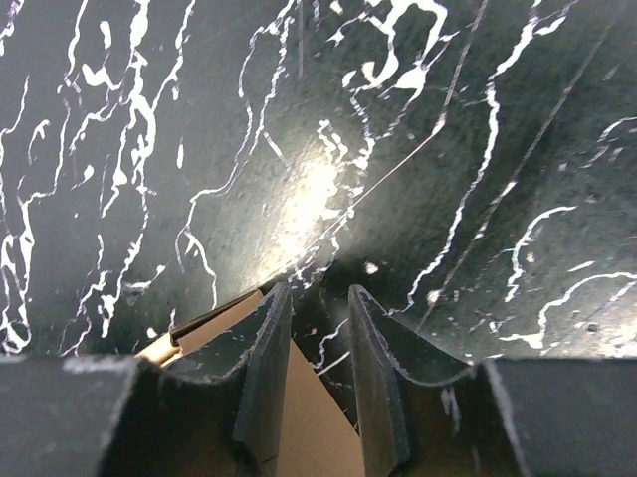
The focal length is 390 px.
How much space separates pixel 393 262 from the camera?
0.16 m

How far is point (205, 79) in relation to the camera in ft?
0.56

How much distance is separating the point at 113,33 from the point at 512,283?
0.679ft

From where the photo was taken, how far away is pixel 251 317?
0.350 feet

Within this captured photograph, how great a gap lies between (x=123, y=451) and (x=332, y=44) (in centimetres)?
15.2

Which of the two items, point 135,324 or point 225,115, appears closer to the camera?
point 225,115

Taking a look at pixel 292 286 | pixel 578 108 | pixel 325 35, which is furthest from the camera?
pixel 292 286

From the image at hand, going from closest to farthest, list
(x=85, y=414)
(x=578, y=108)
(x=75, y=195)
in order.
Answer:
(x=85, y=414) < (x=578, y=108) < (x=75, y=195)

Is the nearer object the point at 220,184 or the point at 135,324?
the point at 220,184

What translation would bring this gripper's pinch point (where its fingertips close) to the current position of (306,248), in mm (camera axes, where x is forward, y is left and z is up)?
(19, 5, 17)

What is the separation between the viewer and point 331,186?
0.16m

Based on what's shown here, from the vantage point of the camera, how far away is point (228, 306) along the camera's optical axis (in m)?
0.16

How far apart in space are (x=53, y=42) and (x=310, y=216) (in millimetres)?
161

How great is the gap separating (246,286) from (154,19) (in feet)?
0.42

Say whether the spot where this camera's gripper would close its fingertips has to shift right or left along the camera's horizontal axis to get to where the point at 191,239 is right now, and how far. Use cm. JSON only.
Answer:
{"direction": "left", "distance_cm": 6.1}

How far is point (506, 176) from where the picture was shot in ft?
0.45

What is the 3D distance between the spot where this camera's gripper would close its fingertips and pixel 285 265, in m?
0.03

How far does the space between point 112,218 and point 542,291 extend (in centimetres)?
20.1

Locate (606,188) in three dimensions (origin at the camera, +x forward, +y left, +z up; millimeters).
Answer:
(129, -95, 18)

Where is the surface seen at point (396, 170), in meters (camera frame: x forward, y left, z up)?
(0.150, -0.029, 0.028)

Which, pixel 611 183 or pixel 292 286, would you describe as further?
pixel 292 286

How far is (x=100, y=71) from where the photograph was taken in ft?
0.62

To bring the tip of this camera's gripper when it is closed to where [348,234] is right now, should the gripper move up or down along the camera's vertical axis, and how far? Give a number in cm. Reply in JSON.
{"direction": "up", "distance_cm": 2.3}

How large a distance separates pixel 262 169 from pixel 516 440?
0.15 m

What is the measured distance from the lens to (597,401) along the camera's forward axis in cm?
3.2

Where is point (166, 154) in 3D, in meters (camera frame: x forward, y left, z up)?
(0.183, 0.074, 0.042)

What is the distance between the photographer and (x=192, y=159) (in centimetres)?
17.9
